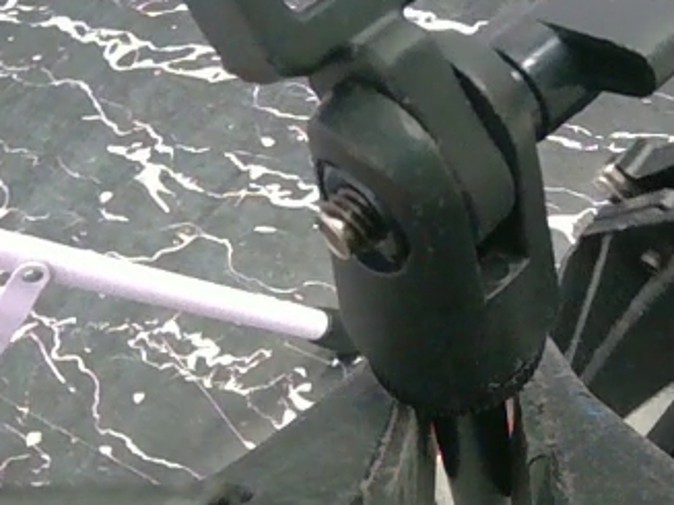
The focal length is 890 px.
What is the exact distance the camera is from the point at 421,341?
3.51 inches

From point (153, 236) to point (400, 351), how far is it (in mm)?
404

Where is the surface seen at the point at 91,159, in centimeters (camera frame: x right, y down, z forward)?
(-13.3, -5.2, 52.3)

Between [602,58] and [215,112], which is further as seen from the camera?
[215,112]

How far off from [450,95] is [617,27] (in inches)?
0.79

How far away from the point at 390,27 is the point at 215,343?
1.222 ft

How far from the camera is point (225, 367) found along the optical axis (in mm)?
429

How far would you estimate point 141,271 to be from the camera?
34.0 centimetres

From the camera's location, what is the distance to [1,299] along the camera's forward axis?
31.4cm

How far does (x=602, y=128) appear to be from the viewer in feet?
1.503

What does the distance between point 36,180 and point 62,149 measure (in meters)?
0.023

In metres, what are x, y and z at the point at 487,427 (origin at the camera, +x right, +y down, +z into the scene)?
(0.018, 0.020, 0.102)

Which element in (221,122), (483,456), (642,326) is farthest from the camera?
(221,122)

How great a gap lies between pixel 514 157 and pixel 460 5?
18.77 inches

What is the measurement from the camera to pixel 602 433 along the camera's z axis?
0.090 m

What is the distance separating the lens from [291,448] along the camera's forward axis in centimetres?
9.1

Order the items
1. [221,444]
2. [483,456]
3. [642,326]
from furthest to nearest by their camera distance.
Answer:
[221,444], [642,326], [483,456]

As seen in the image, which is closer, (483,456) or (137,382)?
(483,456)

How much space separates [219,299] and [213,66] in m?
0.228

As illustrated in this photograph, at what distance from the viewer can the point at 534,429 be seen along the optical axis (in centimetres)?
9.3

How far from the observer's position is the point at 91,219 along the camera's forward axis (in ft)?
1.632

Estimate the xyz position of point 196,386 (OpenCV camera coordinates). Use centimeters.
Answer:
(-6.2, 6.1, 42.7)

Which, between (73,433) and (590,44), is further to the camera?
(73,433)
